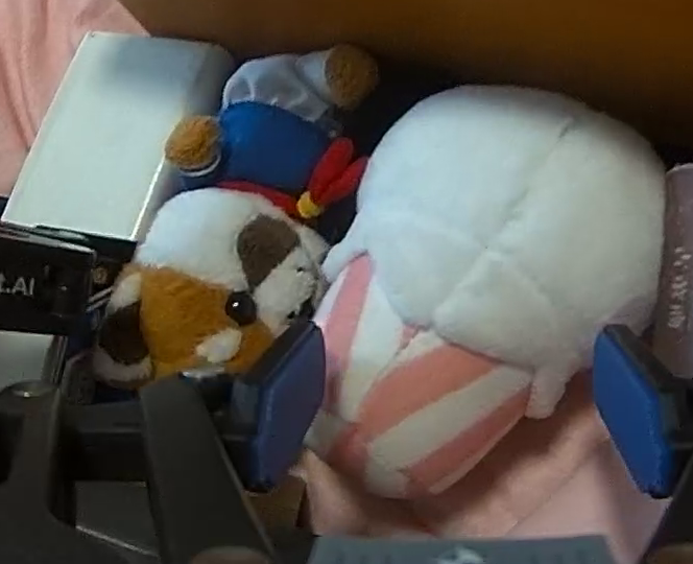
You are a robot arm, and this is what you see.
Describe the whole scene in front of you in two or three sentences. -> Two plush toys lie next to each other, one mostly white with pink and white stripes, and the other with a brown, orange and white face and a blue outfit. A white box-like object is at the upper left, and pink fabric shows around the toys. Black gripper parts with blue pads reach in from the bottom and sides.
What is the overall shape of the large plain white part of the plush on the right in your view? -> Rounded, like a ball
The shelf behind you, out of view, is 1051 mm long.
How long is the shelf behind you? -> 1051 mm
Give me the direct distance from the point at [123, 150] to the white plush at pixel [505, 235]. Use centimeters. -> Approximately 14 centimeters
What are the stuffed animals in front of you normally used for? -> Playing with or cuddling
